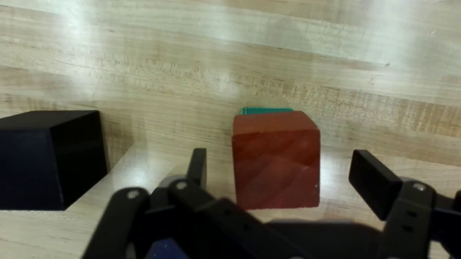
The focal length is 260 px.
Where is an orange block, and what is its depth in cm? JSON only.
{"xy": [276, 169], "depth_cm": 14.5}
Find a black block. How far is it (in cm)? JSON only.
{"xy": [35, 162], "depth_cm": 19.1}
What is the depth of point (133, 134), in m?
0.255
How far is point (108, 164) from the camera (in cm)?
26.4
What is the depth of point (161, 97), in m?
0.244
